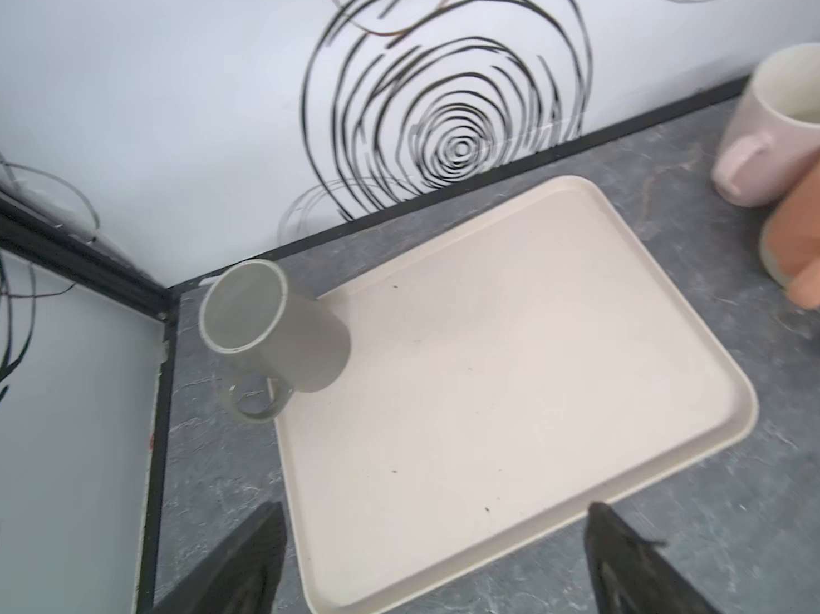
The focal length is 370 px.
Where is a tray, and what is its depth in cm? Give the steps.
Pixel: (540, 381)
Endpoints: (285, 485), (679, 293)
Size in pixels = √((679 - 285)² + (485 - 293)²) = 438 px
Real size ≈ 38.5 cm
Distance from the camera = focal length × real size / size in pixels = 370 × 38.5 / 438 = 32.5 cm
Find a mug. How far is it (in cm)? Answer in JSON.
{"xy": [818, 89], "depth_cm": 29.2}
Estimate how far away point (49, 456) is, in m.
0.35
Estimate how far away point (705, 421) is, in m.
0.29
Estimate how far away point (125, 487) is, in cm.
40.0
